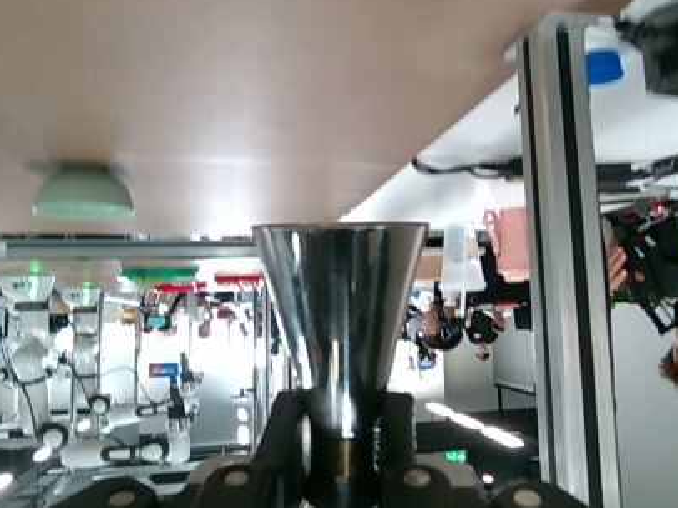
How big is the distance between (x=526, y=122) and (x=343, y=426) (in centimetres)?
37.6

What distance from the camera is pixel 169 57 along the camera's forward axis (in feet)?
1.72

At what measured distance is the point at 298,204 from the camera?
1.24 meters

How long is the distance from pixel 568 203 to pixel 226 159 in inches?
21.39

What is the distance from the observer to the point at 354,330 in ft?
0.46

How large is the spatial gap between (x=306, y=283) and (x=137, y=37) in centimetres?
41.2

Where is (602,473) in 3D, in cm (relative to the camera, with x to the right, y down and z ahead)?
(16.6, 13.8, 40.5)

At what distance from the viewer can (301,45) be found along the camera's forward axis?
50.2 centimetres

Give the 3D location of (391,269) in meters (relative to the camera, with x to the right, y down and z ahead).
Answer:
(0.011, 0.003, 0.140)

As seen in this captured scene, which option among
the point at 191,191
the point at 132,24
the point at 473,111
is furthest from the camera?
the point at 191,191

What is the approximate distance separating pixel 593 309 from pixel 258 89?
360 millimetres

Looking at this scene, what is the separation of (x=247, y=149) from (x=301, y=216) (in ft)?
1.84

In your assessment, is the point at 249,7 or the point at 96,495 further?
the point at 249,7

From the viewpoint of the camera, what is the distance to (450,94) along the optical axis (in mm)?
619

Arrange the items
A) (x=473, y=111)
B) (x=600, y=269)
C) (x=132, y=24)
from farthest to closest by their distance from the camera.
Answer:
(x=473, y=111) > (x=132, y=24) > (x=600, y=269)

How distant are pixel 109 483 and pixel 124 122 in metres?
0.64

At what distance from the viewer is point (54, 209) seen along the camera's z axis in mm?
919

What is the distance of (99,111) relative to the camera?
0.66m

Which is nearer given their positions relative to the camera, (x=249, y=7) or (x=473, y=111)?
(x=249, y=7)

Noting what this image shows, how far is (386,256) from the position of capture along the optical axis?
0.14 m

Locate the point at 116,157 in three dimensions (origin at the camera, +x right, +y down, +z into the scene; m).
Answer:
(-0.289, -0.126, 0.855)

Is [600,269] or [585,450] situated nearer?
[585,450]

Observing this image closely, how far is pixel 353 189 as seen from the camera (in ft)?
3.60
